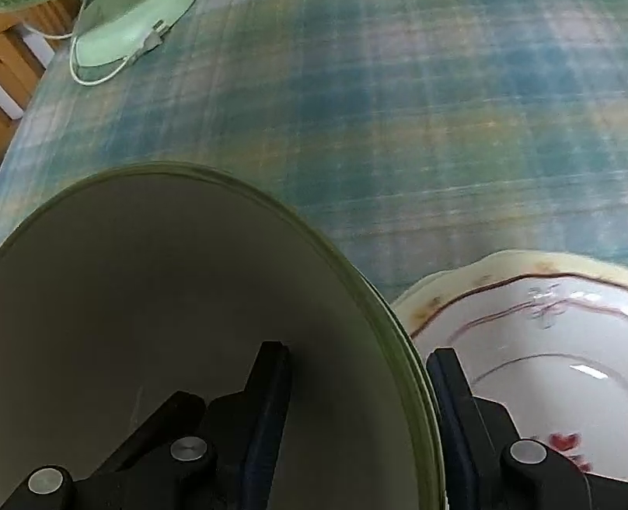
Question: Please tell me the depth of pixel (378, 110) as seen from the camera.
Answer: ~33.4 centimetres

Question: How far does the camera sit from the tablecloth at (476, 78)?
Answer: ~32.7 centimetres

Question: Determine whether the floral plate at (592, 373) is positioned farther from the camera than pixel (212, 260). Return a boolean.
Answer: true

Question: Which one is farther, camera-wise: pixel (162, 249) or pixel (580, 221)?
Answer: pixel (580, 221)

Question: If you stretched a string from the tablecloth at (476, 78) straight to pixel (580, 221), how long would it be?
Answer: ~13.8 centimetres

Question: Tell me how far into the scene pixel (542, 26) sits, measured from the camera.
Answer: ~33.8 centimetres

